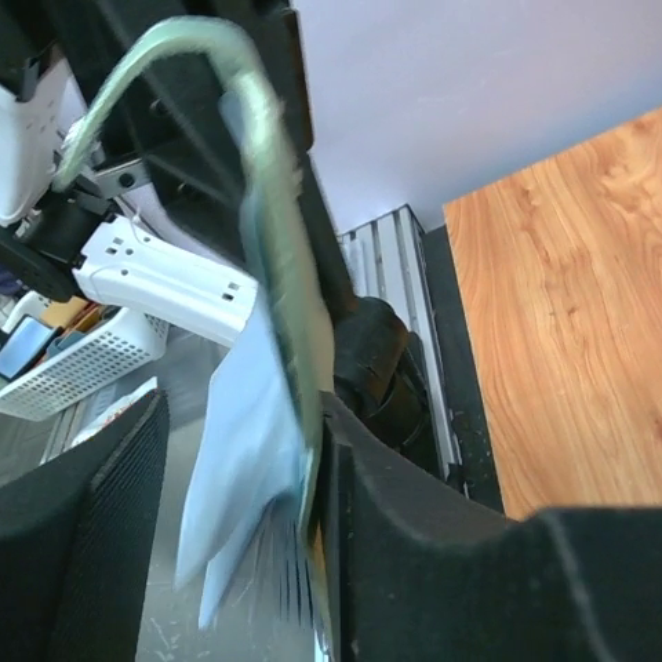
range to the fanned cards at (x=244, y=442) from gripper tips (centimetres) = 1.2
